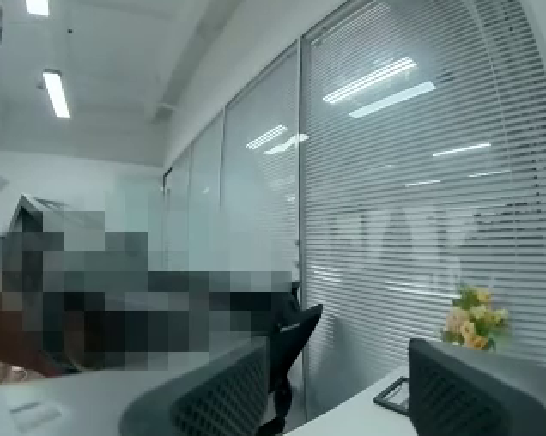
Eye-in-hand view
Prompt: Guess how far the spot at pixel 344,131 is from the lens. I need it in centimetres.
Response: roughly 110.0 centimetres

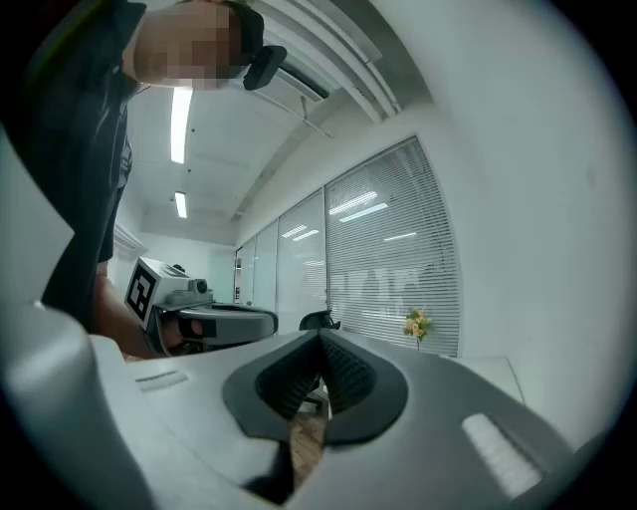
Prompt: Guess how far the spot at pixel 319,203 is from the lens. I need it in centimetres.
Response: roughly 178.9 centimetres

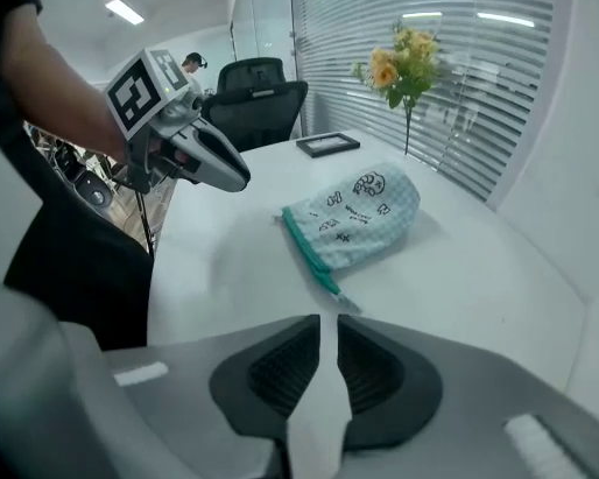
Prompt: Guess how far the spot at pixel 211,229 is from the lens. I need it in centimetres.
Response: roughly 29.6 centimetres

